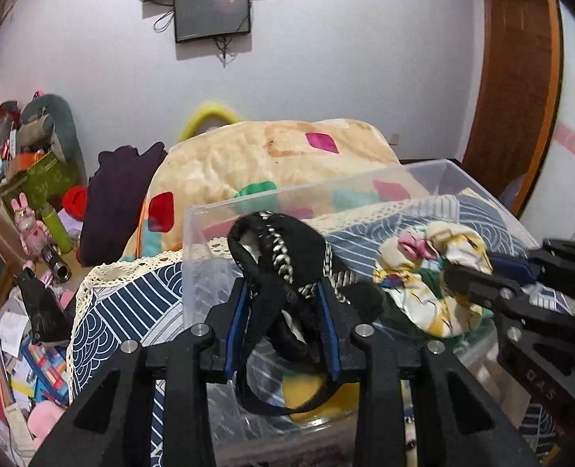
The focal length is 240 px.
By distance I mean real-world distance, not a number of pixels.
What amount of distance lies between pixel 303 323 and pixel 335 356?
3.7 centimetres

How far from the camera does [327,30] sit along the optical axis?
0.999 m

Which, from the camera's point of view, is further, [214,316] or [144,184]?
[144,184]

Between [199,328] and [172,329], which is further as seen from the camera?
[172,329]

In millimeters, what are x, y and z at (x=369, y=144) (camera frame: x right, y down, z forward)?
(253, -271, 677)

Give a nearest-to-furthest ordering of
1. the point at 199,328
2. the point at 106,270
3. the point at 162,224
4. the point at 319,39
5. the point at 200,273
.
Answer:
1. the point at 199,328
2. the point at 200,273
3. the point at 106,270
4. the point at 162,224
5. the point at 319,39

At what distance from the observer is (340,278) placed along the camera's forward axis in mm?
126

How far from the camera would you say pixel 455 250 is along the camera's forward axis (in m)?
0.135

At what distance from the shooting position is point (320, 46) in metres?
1.061

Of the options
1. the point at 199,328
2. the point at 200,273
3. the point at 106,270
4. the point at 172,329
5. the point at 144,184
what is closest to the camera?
the point at 199,328

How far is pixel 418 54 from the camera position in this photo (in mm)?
1143

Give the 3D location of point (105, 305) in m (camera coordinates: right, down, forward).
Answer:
(-0.180, 0.074, 0.182)

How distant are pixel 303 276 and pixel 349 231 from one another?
0.146 meters

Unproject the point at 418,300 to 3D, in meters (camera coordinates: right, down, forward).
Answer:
(0.085, 0.044, 0.137)

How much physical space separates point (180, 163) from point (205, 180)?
0.111 m

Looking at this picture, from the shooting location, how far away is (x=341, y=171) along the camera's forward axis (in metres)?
0.538

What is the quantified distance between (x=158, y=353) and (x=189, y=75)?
1398mm

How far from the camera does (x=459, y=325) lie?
116 mm

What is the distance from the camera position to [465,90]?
1367 mm

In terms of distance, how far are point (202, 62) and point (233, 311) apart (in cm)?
137.6

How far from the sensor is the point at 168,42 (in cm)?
85.5

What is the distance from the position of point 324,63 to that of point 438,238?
140.3 centimetres

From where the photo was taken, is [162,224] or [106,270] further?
[162,224]
